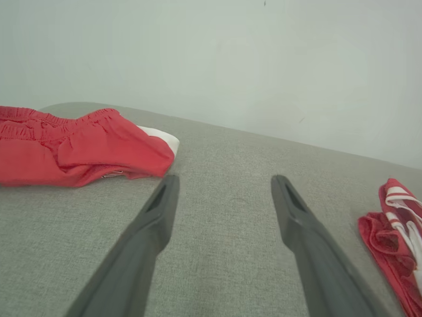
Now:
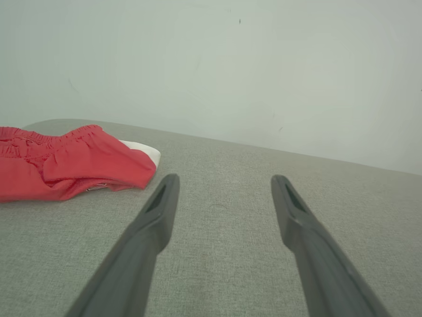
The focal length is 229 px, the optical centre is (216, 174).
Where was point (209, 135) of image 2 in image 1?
[227, 124]
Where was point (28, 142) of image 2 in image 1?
[43, 124]
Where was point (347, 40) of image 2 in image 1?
[381, 26]
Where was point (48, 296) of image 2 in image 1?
[60, 290]
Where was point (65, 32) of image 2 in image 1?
[83, 12]
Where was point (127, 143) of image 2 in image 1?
[145, 129]
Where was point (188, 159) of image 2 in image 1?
[207, 149]
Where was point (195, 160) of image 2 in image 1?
[214, 150]
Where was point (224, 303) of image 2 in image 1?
[246, 307]
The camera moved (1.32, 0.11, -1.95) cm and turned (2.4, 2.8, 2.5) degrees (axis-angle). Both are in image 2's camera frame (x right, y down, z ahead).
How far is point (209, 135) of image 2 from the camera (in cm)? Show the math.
Same point in image 1: (227, 124)
Lens distortion: small
Without the rotation = (227, 124) rotated by (-2.4, -2.8, -2.5) degrees = (214, 134)
Disparity in x = 214 - 209 = 5 px, too small to triangulate
Estimated depth: about 67.3 cm
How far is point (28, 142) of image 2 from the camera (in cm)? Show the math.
Same point in image 1: (43, 124)
Lens distortion: too large to triangulate
Estimated depth: about 28.2 cm
